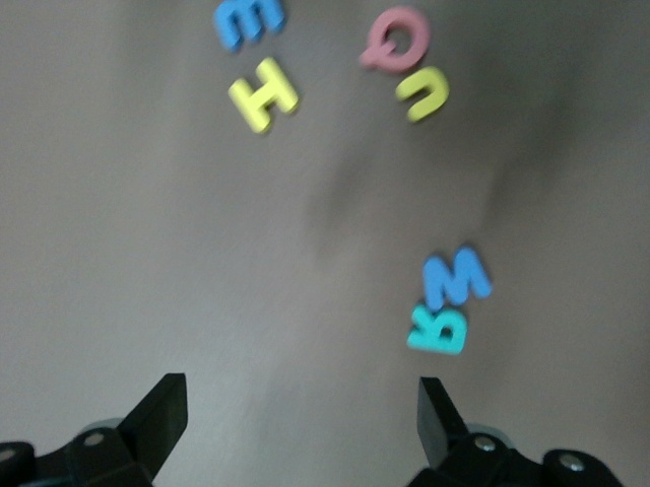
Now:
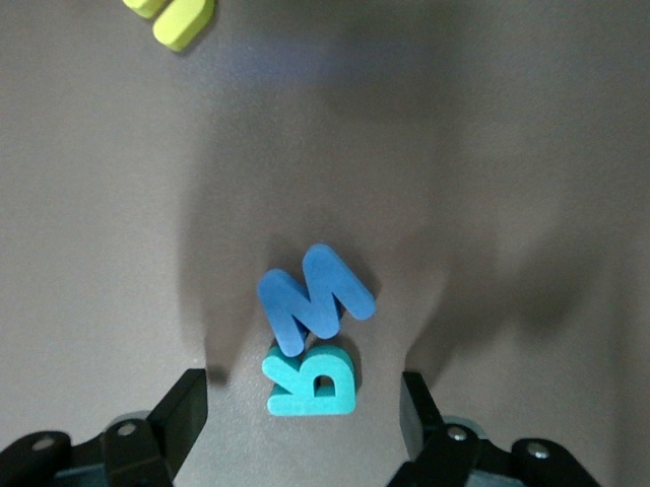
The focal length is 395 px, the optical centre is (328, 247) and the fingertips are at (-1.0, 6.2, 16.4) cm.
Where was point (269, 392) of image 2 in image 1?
[407, 333]
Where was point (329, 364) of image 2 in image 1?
[452, 321]
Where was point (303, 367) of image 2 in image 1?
[437, 319]
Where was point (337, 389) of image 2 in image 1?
[454, 337]
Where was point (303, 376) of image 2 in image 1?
[435, 325]
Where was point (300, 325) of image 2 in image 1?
[442, 292]
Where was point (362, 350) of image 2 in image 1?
[472, 317]
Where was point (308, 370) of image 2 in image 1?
[439, 322]
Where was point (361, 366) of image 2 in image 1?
[469, 327]
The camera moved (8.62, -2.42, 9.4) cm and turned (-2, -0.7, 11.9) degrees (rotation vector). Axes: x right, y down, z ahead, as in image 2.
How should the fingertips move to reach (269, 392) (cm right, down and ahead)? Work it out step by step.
In image 1: (407, 333)
Lens distortion: small
Without the rotation = (407, 333) rotated by (2, 0.7, -11.9) degrees = (426, 300)
Parallax in x = 426 − 269 = 157 px
Pixels from centre = 426 − 328 = 98 px
Depth = (focal length × move right − pixels from centre × move ahead) ÷ parallax = (395 × 8.62 − 98 × 9.4) ÷ 157 = (3404.9 − 921.2) ÷ 157 = 2483.7 ÷ 157 = 15.8 cm
Right of the camera = (x − centre x) × depth ÷ focal length = (269 − 328) × 15.8 ÷ 395 = -2.4 cm
Down from the camera = (y − centre y) × depth ÷ focal length = (392 − 247) × 15.8 ÷ 395 = 5.8 cm
Offset = (right, down, depth) − fingertips = (-2.4, 5.8, 15.8) − (-1.0, 6.2, 16.4) = (-1.4, -0.4, -0.6) cm
Would the fingertips close on that exact spot? yes
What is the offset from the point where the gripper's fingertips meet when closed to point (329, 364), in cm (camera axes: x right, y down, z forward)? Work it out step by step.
In image 1: (452, 321)
Lens distortion: small
Without the rotation = (452, 321) rotated by (2, 0.7, -11.9) degrees = (468, 280)
Parallax in x = 468 − 329 = 139 px
Pixels from centre = 468 − 328 = 140 px
Depth = (focal length × move right − pixels from centre × move ahead) ÷ parallax = (395 × 8.62 − 140 × 9.4) ÷ 139 = (3404.9 − 1316) ÷ 139 = 2088.9 ÷ 139 = 15.0 cm
Right of the camera = (x − centre x) × depth ÷ focal length = (329 − 328) × 15.0 ÷ 395 = 0.0 cm
Down from the camera = (y − centre y) × depth ÷ focal length = (364 − 247) × 15.0 ÷ 395 = 4.4 cm
Offset = (right, down, depth) − fingertips = (0.0, 4.4, 15.0) − (-1.0, 6.2, 16.4) = (1.0, -1.8, -1.4) cm
Would the fingertips close on that exact spot? no
